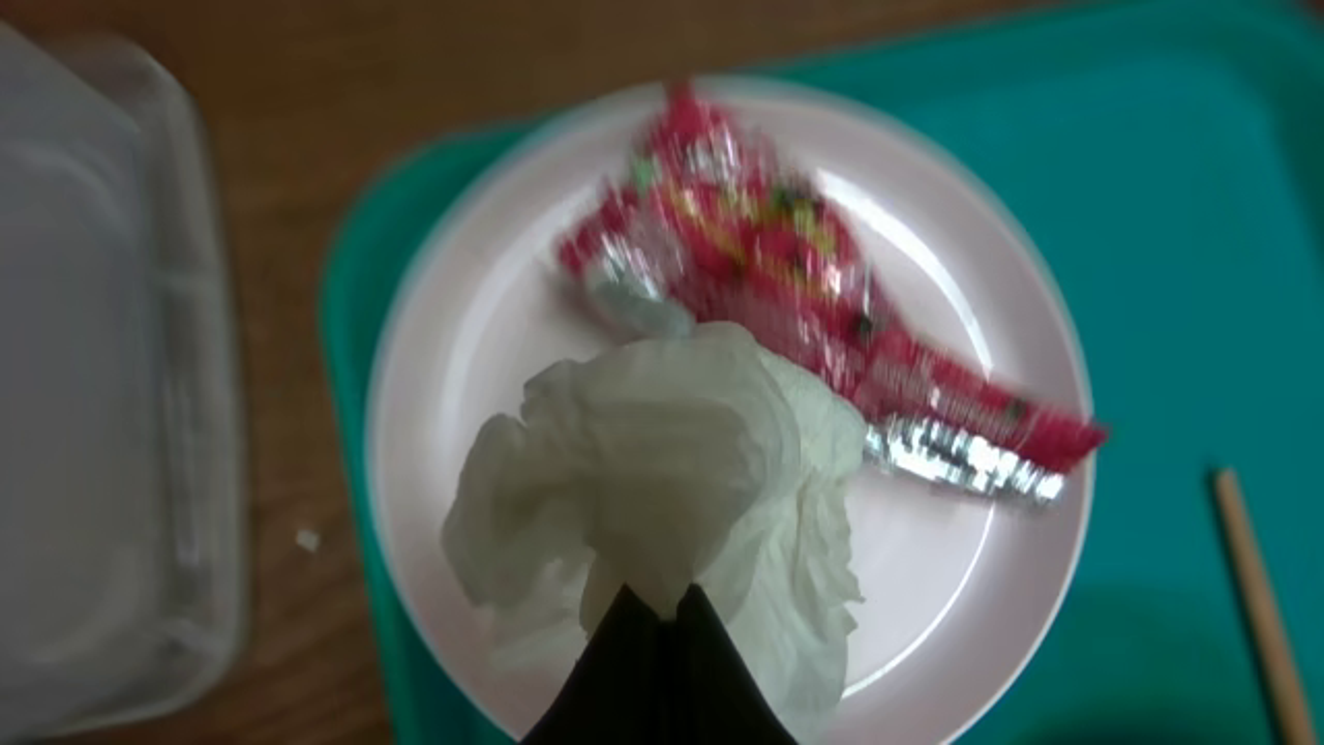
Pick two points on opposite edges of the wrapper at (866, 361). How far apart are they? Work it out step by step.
Actual size ~ 13.0 cm
Opposite edges: (623, 180), (1053, 500)
Size in pixels = sqrt((1053 - 623)**2 + (500 - 180)**2) = 536 px
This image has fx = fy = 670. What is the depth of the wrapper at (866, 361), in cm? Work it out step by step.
Depth = focal length * actual size / size in pixels = 670 * 13.0 / 536 = 16.2 cm
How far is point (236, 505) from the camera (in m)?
0.193
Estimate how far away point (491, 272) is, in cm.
18.9
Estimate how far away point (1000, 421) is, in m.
0.151
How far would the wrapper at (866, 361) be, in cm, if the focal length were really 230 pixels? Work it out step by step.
Depth = focal length * actual size / size in pixels = 230 * 13.0 / 536 = 5.6 cm
